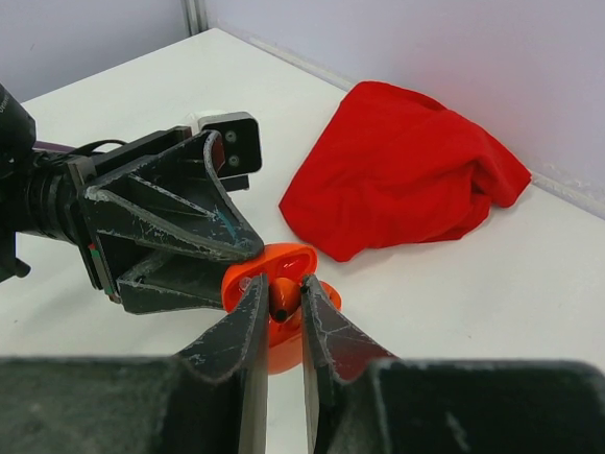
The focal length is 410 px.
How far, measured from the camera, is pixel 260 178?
0.50 metres

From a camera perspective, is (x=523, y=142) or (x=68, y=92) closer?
(x=523, y=142)

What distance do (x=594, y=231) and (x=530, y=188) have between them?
8.3 centimetres

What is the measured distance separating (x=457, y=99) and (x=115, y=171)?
18.23 inches

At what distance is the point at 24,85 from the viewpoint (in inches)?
24.49

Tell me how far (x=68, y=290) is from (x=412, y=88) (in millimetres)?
486

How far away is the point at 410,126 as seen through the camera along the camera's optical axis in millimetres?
464

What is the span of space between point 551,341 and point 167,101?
1.849 ft

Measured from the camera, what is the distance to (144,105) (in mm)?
588

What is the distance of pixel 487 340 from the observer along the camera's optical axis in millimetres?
368

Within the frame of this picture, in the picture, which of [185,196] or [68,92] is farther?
[68,92]

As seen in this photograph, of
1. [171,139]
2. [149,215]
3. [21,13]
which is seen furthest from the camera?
[21,13]

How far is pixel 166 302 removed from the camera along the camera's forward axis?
0.19 meters

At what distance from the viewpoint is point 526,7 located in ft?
1.39

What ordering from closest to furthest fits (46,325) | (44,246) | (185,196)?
(185,196) → (46,325) → (44,246)

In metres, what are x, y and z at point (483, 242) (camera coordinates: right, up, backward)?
(0.196, -0.017, -0.445)

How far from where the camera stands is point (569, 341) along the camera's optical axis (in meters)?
0.37

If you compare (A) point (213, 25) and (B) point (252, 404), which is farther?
(A) point (213, 25)

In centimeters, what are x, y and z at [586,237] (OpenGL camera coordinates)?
(31.6, -1.2, -45.6)

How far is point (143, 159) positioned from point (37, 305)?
10.11 inches

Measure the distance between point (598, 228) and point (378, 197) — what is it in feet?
0.88

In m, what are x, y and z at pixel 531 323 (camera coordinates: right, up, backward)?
(0.215, -0.090, -0.383)

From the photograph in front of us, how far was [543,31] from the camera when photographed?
423mm
